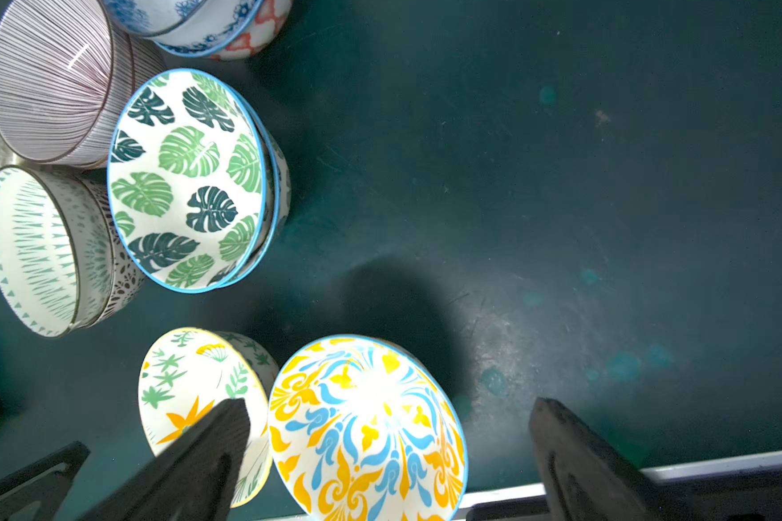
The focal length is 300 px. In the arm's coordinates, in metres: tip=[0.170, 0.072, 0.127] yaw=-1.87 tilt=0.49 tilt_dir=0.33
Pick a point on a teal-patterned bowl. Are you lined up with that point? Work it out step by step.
Teal-patterned bowl: at (191, 179)
Going straight down, the gripper lands at: (435, 315)
Offset right in the picture: about -0.183 m
Offset up in the picture: about 0.090 m
Picture right, in the arm's axes = (cos(yaw), sin(yaw)) = (cos(-1.87), sin(-1.87)) = (-0.295, -0.956)
Picture up, in the arm's axes = (-sin(yaw), cos(yaw)) = (0.956, -0.295)
Move = offset right * picture right + offset up * picture up = -0.183 * (-0.295, -0.956) + 0.090 * (0.956, -0.295) = (0.140, 0.148) m
New position = tip + move = (0.170, 0.072) + (0.140, 0.148) = (0.310, 0.220) m
Distance to move = sqrt(0.140^2 + 0.148^2) = 0.204 m
Lined up (within 0.02 m)? 0.204 >= 0.02, so no
